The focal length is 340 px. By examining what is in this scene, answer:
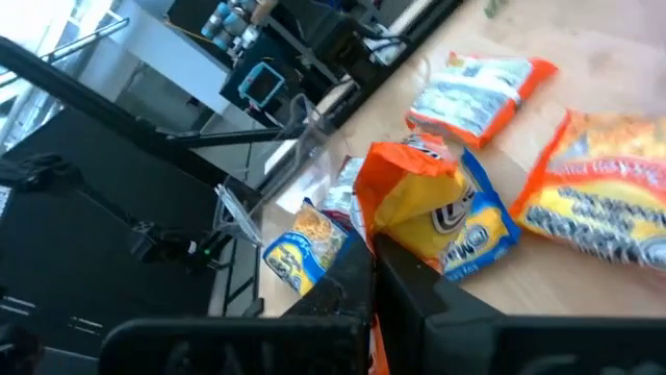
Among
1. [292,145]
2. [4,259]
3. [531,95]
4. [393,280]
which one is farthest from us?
[4,259]

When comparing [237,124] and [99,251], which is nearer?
[99,251]

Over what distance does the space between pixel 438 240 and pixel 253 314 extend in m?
0.483

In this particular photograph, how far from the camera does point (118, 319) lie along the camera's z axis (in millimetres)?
2145

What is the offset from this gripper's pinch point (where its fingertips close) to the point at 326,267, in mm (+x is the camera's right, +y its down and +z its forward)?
(-20, 77, 303)

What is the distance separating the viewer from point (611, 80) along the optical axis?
0.292m

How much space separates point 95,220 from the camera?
237.8cm

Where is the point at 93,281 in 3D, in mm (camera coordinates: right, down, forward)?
(-1564, 599, 2160)

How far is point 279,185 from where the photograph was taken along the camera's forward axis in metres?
0.709

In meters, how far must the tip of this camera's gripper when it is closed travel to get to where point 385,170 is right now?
0.029

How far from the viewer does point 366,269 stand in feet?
0.256

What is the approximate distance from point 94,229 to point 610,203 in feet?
9.324

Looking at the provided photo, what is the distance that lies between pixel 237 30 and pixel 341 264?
2.648 metres

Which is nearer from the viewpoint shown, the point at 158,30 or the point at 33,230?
the point at 33,230

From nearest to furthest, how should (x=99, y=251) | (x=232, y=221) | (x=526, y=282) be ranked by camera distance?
(x=526, y=282), (x=232, y=221), (x=99, y=251)

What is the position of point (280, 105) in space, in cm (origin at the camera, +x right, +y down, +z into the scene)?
(-42.2, -65.7, 264.6)

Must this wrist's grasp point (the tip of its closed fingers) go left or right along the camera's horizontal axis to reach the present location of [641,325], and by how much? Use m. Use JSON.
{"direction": "right", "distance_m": 0.021}

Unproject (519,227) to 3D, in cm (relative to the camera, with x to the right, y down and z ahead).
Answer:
(14.7, 3.0, 26.5)

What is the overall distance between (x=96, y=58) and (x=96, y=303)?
11.904 ft

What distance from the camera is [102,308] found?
6.939 ft

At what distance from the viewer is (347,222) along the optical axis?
0.429 meters

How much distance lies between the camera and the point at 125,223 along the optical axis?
73.0 centimetres

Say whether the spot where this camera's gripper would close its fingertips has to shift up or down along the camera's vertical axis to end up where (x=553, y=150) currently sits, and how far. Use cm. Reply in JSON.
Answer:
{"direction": "up", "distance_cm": 5.1}

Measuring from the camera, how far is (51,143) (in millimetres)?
2450

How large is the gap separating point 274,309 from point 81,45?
15.463 ft

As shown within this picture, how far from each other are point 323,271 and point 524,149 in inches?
10.12
